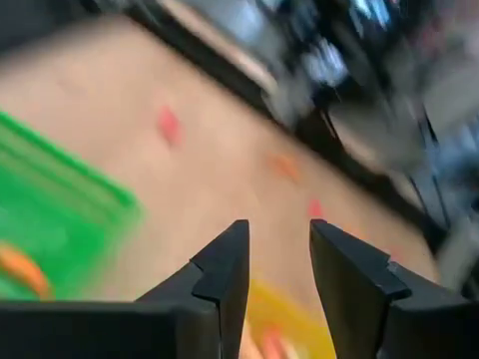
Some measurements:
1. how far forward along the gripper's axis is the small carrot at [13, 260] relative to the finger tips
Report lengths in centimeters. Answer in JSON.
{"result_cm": 11.5}
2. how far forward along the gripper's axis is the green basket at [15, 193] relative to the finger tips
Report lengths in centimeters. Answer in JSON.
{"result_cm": 16.1}
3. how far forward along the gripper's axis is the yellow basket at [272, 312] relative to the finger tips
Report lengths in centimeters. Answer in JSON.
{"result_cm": 15.2}
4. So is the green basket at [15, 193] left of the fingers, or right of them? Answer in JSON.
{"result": "left"}
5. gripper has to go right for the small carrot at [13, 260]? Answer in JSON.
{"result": false}
